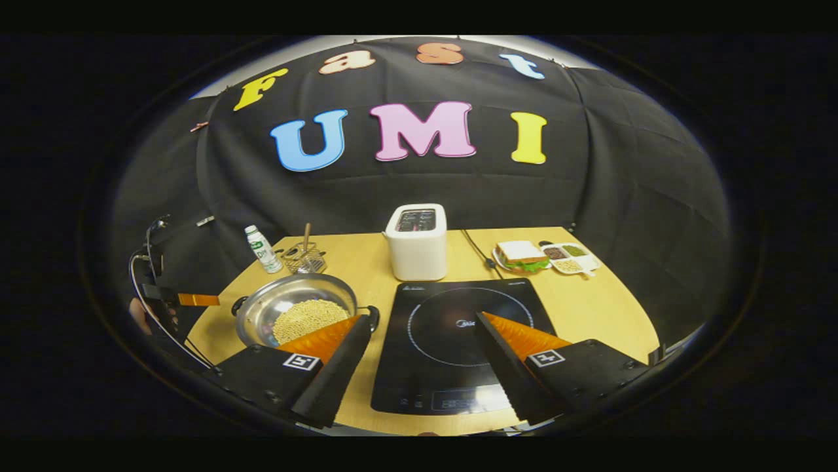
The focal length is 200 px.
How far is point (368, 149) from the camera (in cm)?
60.2
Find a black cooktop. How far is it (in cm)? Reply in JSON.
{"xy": [459, 341], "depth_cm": 26.2}
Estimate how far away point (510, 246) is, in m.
0.477
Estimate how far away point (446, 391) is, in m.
0.186
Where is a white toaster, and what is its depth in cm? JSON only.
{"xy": [416, 241], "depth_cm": 38.7}
